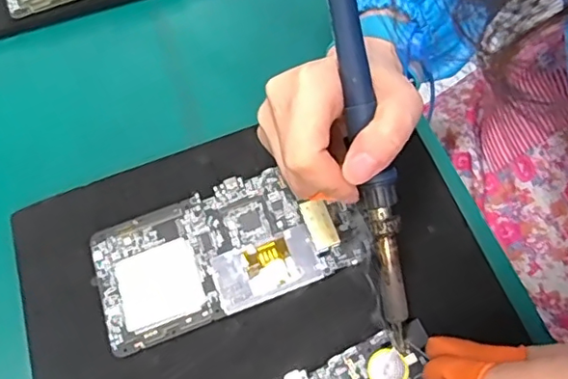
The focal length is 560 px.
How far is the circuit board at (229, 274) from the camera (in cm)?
31.6
